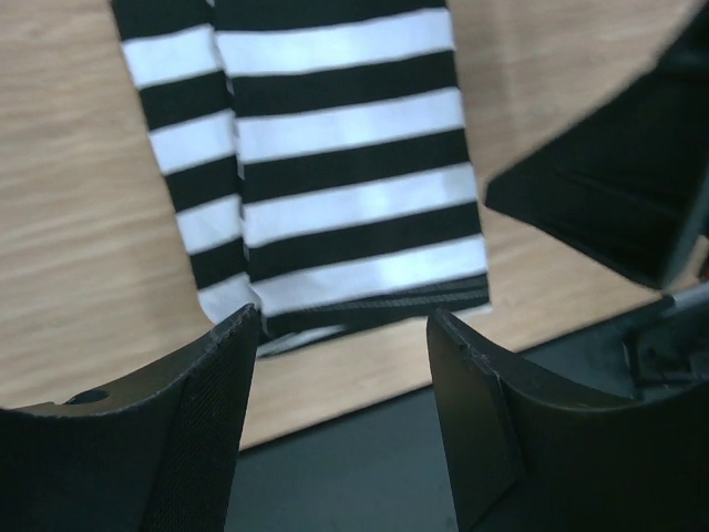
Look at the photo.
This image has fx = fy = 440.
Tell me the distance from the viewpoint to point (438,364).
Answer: 14.0 centimetres, roughly.
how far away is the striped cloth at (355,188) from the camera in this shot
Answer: Looks like 21.8 centimetres.
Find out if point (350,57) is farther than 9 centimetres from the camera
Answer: yes
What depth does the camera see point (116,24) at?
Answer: Approximately 18.7 centimetres.
